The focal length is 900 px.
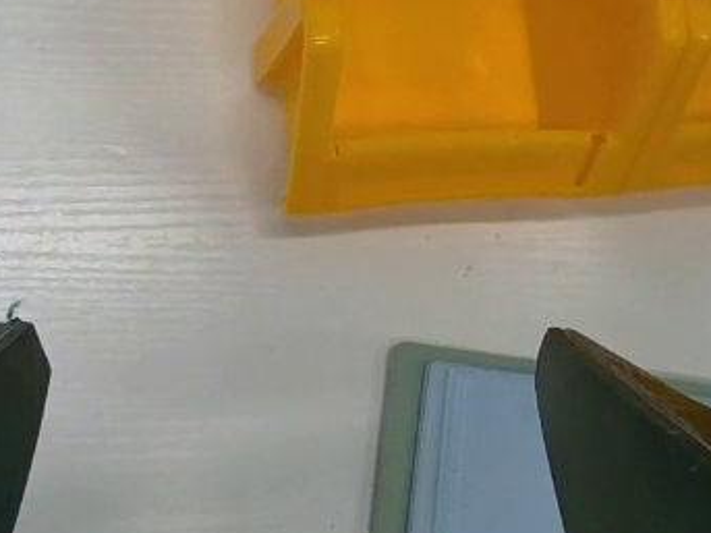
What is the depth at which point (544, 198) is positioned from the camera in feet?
1.032

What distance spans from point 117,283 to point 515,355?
0.469 ft

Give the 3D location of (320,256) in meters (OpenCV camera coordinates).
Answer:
(-0.013, -0.004, 0.313)

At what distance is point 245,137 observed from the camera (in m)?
0.309

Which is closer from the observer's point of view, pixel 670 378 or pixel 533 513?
pixel 533 513

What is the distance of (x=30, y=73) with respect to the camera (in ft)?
0.947

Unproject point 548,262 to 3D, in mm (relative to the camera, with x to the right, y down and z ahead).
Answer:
(72, -2, 341)

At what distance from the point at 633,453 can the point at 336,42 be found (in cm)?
16.1

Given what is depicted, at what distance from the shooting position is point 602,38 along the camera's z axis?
29.9cm

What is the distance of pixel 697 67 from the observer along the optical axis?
277 millimetres

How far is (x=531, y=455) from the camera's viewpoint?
32.8 centimetres

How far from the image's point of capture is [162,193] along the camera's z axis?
0.979 ft

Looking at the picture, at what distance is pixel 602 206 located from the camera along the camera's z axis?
351mm

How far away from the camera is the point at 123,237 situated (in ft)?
0.961

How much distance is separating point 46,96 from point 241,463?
137mm

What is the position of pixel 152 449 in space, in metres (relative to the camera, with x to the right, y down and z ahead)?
(-0.066, 0.059, 0.289)

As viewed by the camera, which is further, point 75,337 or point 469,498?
point 469,498

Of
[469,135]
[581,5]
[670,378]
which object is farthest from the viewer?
[670,378]

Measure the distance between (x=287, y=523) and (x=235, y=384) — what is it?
0.049 metres

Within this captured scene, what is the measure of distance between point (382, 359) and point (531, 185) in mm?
79

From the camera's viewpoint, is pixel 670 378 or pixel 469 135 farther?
pixel 670 378

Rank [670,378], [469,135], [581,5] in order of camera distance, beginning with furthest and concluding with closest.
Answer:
[670,378], [581,5], [469,135]
